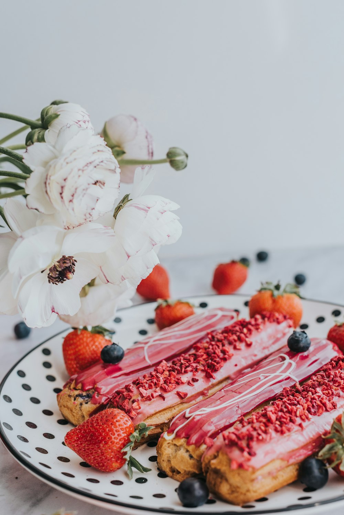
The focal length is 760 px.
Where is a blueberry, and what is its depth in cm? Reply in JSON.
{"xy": [192, 492], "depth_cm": 36.0}
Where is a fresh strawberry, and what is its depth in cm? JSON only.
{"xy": [107, 441], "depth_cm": 38.9}
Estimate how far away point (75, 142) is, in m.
0.320
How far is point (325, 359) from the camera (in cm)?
45.1
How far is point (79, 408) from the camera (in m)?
0.430
